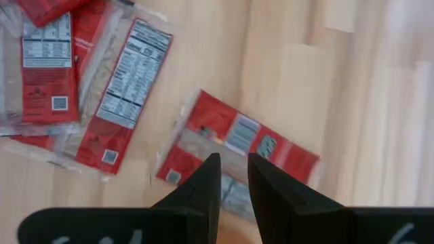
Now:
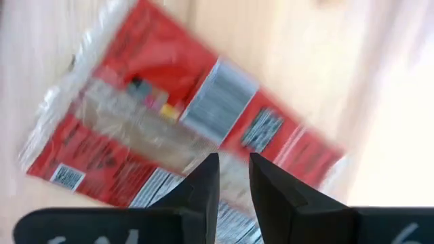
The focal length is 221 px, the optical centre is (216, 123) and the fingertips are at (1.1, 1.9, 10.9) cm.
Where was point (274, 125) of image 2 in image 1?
[272, 143]
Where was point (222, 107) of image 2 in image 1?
[243, 136]
